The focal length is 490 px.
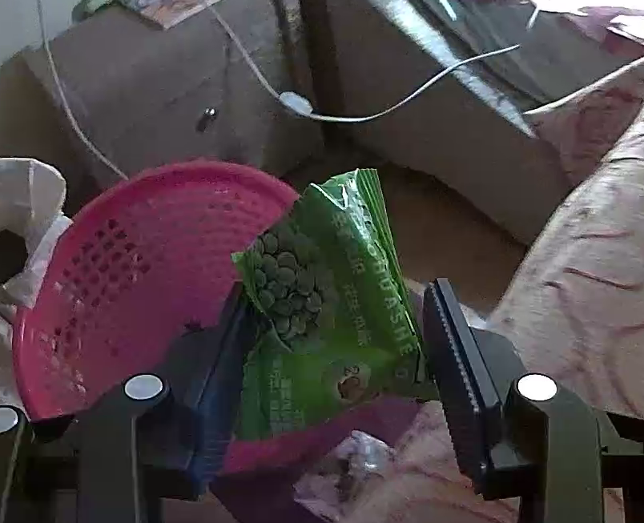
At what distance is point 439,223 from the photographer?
92.7 centimetres

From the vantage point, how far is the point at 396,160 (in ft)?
3.128

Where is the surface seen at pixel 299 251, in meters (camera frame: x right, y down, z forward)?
(-0.005, -0.002, 0.109)

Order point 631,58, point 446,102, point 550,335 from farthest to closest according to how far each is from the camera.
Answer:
point 446,102
point 631,58
point 550,335

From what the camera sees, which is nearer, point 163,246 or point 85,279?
point 85,279

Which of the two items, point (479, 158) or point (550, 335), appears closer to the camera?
point (550, 335)

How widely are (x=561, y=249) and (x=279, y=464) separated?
25.6cm

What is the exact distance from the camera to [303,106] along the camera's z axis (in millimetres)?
801

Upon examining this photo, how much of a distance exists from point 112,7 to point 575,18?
2.764 ft

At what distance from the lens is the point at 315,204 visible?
10.7 cm

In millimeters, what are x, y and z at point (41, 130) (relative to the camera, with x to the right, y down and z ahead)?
(-624, -262, 936)

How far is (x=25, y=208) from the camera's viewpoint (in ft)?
0.557

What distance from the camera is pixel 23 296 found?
7.63 inches

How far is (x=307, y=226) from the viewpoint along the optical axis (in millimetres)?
108

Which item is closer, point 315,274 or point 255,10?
point 315,274

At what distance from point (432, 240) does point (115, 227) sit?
26.85 inches

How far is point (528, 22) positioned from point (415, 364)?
672 mm

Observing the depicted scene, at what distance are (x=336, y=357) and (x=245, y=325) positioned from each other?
2.1 cm

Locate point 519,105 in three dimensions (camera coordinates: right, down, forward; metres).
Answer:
(0.295, -0.226, 0.667)

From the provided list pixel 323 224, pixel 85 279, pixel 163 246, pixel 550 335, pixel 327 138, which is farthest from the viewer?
pixel 327 138

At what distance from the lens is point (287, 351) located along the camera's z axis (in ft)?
0.359

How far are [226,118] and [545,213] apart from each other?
57.1 cm

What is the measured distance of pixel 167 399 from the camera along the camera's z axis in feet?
0.254
